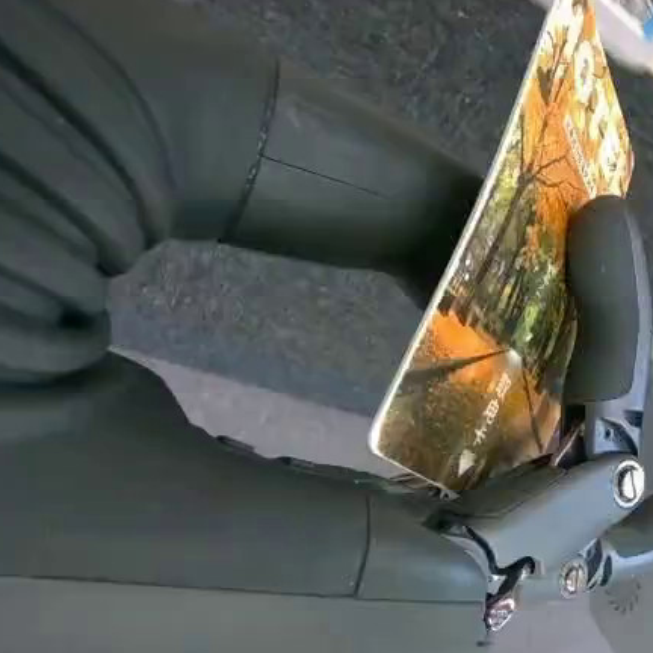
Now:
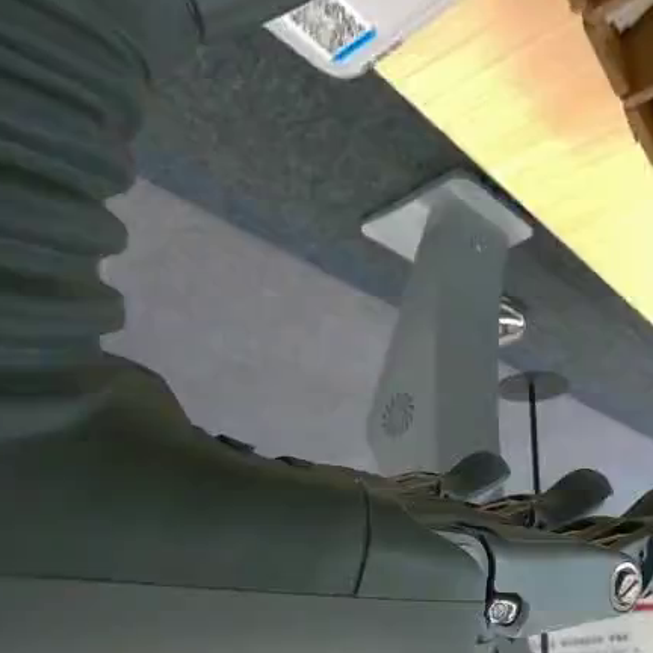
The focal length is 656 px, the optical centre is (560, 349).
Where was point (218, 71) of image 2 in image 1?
[386, 289]
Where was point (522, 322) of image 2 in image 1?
out of view
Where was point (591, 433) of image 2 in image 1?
out of view
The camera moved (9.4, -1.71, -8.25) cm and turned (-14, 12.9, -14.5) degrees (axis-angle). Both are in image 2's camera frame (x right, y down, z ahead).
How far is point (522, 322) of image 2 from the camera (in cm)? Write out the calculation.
Same point in image 1: out of view, so can't triangulate
Estimated depth: about 212.1 cm
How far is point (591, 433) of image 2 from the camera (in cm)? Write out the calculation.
Same point in image 1: out of view, so can't triangulate
Estimated depth: about 330.4 cm
